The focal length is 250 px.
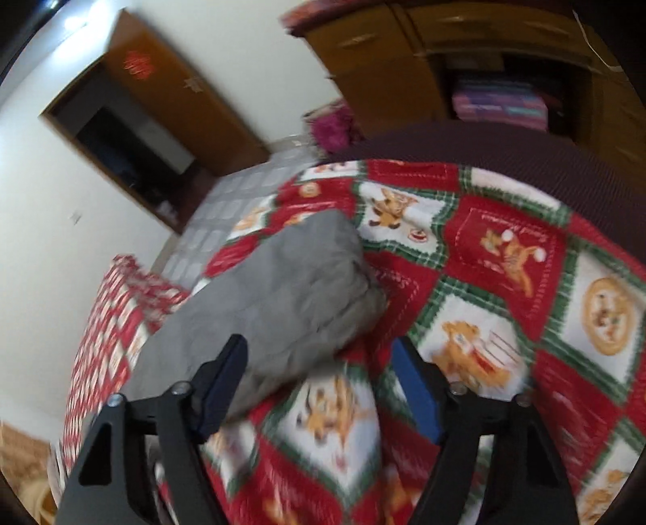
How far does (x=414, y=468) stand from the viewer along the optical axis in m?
0.10

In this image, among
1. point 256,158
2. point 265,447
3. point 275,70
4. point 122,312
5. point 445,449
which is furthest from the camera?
point 256,158

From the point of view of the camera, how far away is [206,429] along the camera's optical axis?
62 millimetres

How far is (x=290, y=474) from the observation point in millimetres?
126

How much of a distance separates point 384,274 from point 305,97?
1499mm

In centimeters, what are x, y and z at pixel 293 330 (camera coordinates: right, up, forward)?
(-1.5, -3.6, 16.0)

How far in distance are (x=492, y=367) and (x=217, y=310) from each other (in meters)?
0.21

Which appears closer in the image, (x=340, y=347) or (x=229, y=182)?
(x=340, y=347)

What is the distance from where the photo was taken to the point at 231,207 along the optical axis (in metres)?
1.63

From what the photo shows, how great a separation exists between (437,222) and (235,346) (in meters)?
0.15

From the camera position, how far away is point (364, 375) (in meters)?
0.14

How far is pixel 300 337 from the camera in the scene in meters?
0.15

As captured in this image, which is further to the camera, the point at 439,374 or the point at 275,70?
the point at 275,70

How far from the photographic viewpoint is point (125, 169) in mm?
1647

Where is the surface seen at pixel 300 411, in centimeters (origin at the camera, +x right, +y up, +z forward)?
(-1.1, -9.2, 14.9)

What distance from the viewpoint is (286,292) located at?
0.569 feet

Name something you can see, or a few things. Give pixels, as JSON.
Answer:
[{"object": "wooden cabinet", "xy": [444, 49]}]

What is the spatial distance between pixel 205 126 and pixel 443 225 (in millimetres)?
2179
